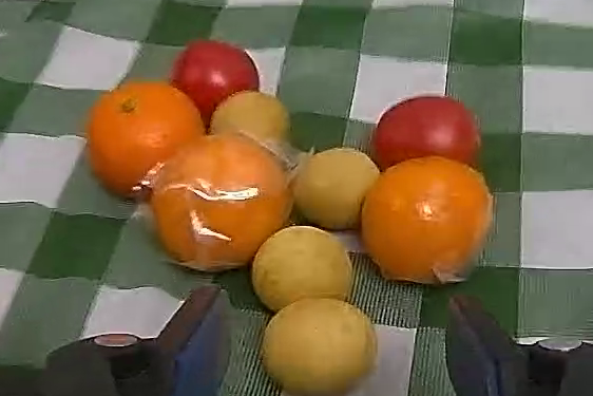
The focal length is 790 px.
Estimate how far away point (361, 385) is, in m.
0.199
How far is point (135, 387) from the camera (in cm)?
9.2
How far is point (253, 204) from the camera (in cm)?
21.7
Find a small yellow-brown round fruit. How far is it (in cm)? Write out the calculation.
Position in the image: (320, 345)
Opposite edges: (261, 349), (376, 349)
Size in pixels = 376 − 261 = 115 px
Actual size ≈ 2.9 cm
Distance = focal length × actual size / size in pixels = 790 × 2.9 / 115 = 19.9 cm
